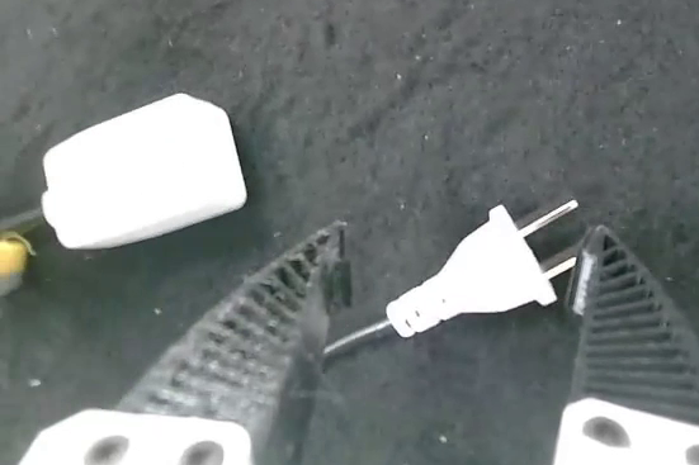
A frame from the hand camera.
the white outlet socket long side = 5.5 cm
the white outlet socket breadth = 3.4 cm
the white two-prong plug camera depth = 13.8 cm
